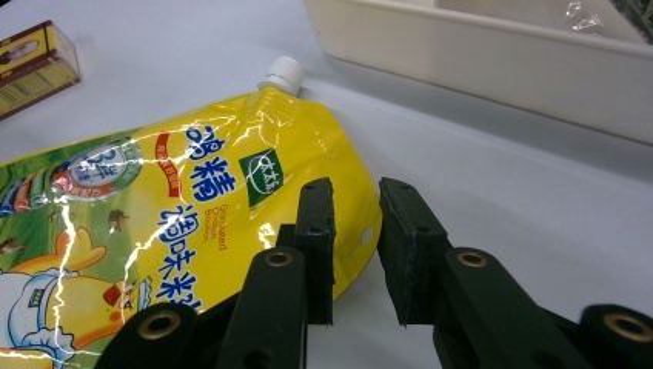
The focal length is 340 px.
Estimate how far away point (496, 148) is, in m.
0.157
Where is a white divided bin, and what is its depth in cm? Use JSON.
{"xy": [552, 57], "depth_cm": 12.8}
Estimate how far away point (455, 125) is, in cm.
16.8
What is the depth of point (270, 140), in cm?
17.2
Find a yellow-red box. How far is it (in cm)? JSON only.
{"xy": [39, 68], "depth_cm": 23.4}
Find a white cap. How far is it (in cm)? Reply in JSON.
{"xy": [284, 77], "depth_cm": 18.1}
